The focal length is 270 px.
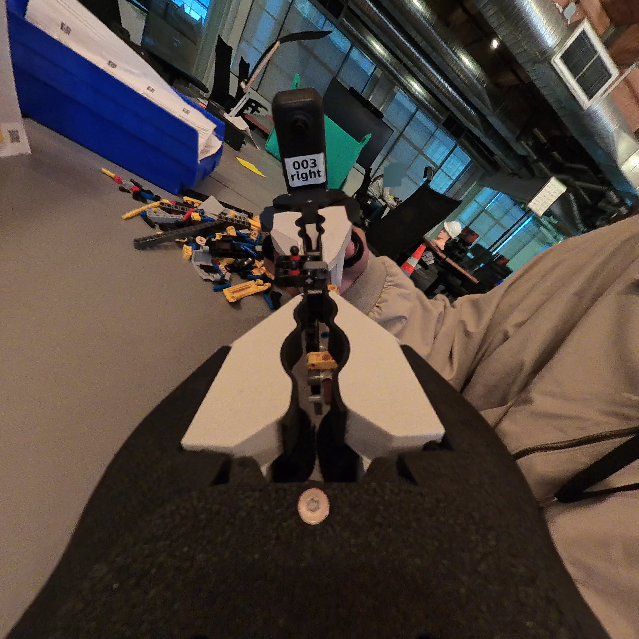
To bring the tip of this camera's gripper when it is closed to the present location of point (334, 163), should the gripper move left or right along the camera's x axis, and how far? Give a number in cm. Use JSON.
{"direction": "right", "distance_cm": 7.0}

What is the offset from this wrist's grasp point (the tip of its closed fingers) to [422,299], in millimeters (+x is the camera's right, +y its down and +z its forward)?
(157, -16, 255)

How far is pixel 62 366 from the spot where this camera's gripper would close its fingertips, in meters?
0.167

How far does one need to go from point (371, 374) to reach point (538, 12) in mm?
4225

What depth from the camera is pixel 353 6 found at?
440.1 centimetres

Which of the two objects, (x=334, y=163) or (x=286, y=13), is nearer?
(x=334, y=163)

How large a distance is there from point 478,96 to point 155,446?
611.1cm

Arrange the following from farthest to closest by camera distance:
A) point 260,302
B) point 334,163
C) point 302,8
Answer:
point 302,8 → point 334,163 → point 260,302

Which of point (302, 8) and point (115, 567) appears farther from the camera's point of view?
point (302, 8)

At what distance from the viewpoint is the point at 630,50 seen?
2.714 m

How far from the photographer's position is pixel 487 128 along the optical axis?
16.091ft

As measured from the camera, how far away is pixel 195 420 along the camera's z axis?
0.069m

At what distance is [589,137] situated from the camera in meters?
3.199

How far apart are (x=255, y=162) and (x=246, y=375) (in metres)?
1.032

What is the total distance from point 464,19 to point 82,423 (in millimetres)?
5871

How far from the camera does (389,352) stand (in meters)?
0.093

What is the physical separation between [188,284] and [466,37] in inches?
231.95

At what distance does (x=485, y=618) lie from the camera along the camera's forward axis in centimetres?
3.8

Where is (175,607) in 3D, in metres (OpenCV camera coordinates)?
(-0.021, 0.042, 0.039)

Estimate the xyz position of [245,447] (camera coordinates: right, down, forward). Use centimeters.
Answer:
(-1.8, 3.0, 6.4)

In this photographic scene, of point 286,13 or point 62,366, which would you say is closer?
point 62,366

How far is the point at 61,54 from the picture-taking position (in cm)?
30.5

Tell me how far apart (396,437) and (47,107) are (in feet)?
1.770

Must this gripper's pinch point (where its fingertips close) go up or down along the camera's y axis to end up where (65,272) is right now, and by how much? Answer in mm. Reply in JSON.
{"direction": "up", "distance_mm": 23}

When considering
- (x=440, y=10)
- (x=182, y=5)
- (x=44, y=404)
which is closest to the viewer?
(x=44, y=404)

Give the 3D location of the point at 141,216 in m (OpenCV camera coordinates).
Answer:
(-0.216, -0.125, 0.325)

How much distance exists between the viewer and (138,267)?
0.264 m
